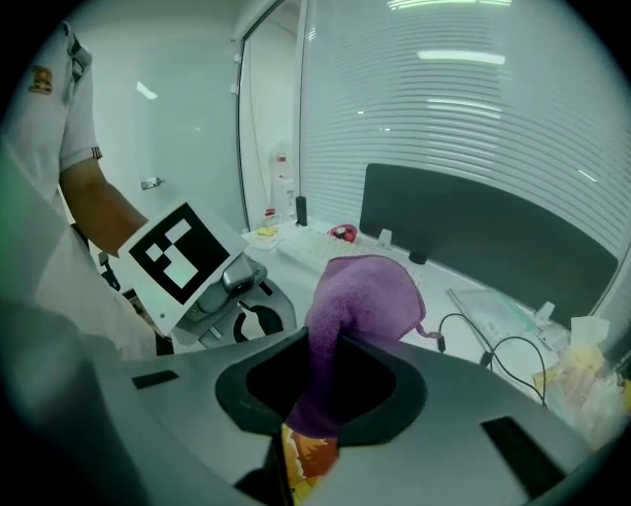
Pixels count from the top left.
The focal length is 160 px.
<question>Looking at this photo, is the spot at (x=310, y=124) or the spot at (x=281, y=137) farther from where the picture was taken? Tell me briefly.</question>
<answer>The spot at (x=281, y=137) is the farther one.</answer>
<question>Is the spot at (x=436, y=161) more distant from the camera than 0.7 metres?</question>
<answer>No</answer>
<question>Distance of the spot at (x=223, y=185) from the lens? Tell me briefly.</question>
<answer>Maybe 1.31 metres.</answer>
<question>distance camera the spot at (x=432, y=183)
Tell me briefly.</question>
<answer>Its depth is about 0.33 metres.</answer>
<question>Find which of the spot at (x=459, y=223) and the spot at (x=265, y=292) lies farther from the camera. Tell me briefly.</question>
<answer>The spot at (x=459, y=223) sits farther back.</answer>
